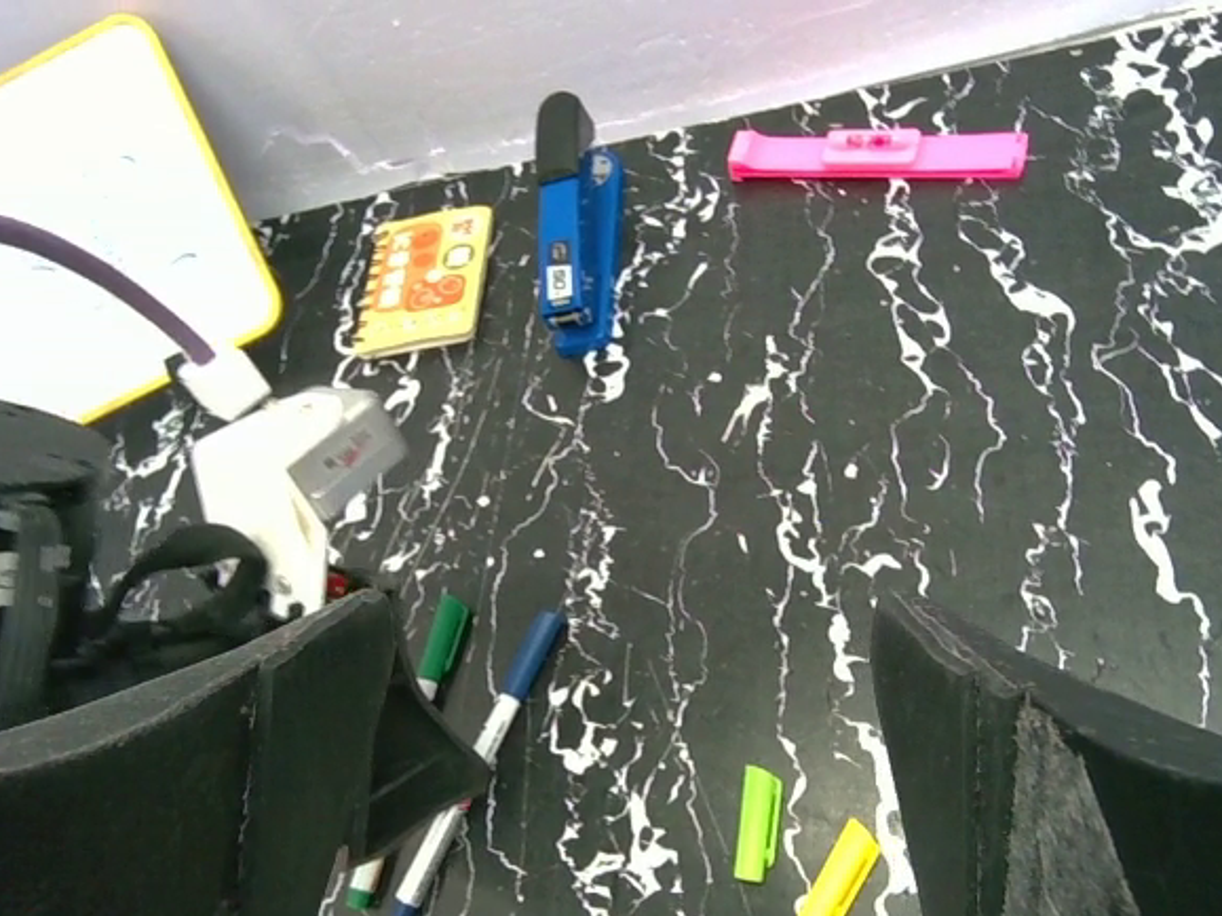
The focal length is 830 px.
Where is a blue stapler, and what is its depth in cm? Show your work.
Position in the image: (577, 174)
Edge pixels: (579, 100), (579, 355)
Apparent size = 355 - 100 = 255 px
Physical size ≈ 14.7 cm
Depth = focal length × physical size / apparent size = 830 × 14.7 / 255 = 47.8 cm
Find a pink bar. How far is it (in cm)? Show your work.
Position in the image: (849, 153)
Edge pixels: (729, 155), (1026, 153)
Apparent size = √((1026 - 729)² + (155 - 153)²) = 297 px
Physical size ≈ 15.9 cm
Depth = focal length × physical size / apparent size = 830 × 15.9 / 297 = 44.4 cm
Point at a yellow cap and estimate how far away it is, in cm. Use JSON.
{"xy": [853, 855], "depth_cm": 30.1}
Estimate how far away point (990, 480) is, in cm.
35.8
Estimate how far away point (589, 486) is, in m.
0.418
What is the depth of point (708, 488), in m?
0.398
